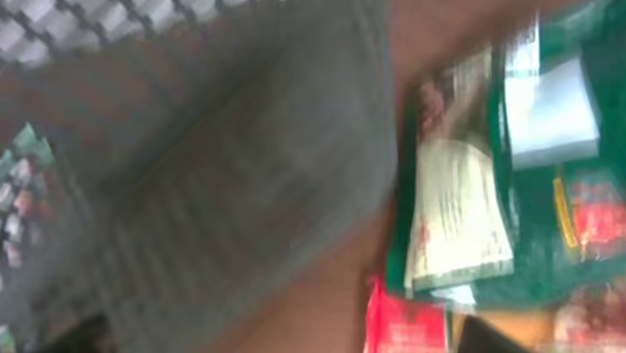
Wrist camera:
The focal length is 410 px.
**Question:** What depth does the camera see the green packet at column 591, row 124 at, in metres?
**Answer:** 0.251m.

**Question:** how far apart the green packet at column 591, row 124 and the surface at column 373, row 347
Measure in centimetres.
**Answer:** 21.4cm.

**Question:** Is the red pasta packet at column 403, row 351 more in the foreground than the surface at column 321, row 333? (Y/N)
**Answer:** Y.

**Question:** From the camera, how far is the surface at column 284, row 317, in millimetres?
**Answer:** 377mm.

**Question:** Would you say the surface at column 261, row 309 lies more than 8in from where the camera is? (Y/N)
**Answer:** Y.

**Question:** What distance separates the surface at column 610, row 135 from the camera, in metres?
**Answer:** 0.243m.

